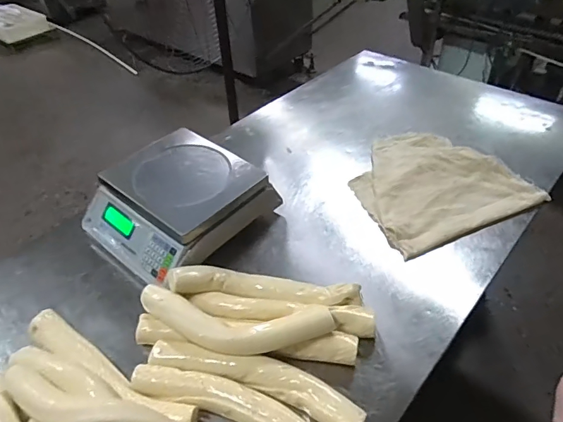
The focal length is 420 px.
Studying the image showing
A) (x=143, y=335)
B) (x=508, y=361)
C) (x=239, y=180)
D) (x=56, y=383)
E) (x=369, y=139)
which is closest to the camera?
(x=56, y=383)

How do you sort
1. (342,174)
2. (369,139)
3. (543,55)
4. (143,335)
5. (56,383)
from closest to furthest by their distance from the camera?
(56,383) → (143,335) → (342,174) → (369,139) → (543,55)

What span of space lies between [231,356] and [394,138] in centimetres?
75.3

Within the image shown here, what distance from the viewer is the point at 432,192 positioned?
938mm

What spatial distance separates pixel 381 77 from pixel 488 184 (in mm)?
667

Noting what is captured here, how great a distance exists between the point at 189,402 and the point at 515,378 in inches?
58.96

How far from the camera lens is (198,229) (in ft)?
2.567

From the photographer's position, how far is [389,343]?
0.725 m

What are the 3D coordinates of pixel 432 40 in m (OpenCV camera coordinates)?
(0.878, -0.994, 2.470)

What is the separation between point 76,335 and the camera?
2.323ft

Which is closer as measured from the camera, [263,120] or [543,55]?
[263,120]

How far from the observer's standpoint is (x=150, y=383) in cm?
62.5

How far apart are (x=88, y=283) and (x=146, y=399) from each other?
30.3cm

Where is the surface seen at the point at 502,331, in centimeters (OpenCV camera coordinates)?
(89.7, 48.9, 172.7)

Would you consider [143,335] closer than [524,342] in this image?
Yes

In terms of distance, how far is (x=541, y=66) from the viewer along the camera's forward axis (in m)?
2.368

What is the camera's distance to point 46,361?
0.647m

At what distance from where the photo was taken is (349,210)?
37.18 inches

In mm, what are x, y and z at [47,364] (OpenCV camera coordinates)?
(-355, 233, 645)

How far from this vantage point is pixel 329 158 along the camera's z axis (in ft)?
3.639

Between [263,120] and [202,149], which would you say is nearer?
[202,149]

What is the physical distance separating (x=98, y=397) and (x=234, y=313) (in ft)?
0.782

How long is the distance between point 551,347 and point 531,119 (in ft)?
3.170
